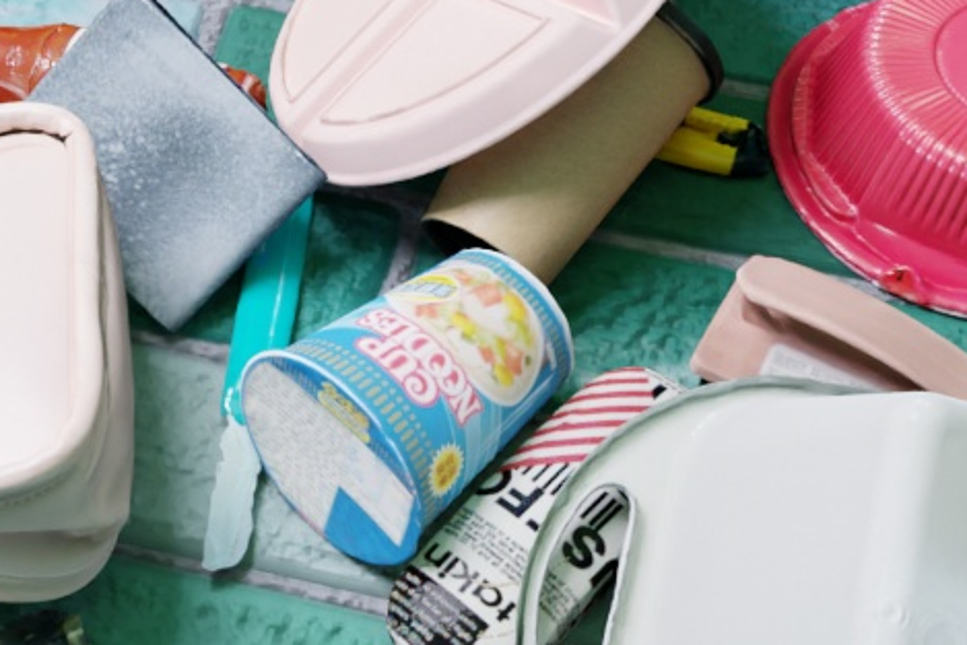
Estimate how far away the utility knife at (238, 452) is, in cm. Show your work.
Edge pixels: (295, 207), (221, 572)
Actual size across the line of sight ~ 15.9 cm
Size in the image = sqrt((295 - 221)**2 + (572 - 207)**2) = 372 px
Focal length ~ 1890 px
Distance from the camera = focal length * actual size / size in the image = 1890 * 15.9 / 372 = 80.8 cm
